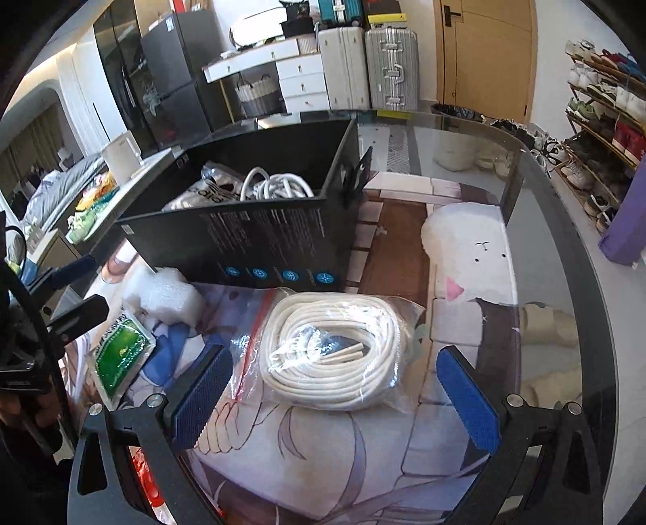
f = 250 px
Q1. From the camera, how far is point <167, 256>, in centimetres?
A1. ~15.7cm

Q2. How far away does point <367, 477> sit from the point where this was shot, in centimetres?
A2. ~9.3cm

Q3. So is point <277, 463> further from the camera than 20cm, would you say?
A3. no

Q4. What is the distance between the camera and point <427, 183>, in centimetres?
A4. ~22.5cm

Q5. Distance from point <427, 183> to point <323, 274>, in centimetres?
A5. ~16.0cm

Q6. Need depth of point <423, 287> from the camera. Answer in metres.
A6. ~0.155m

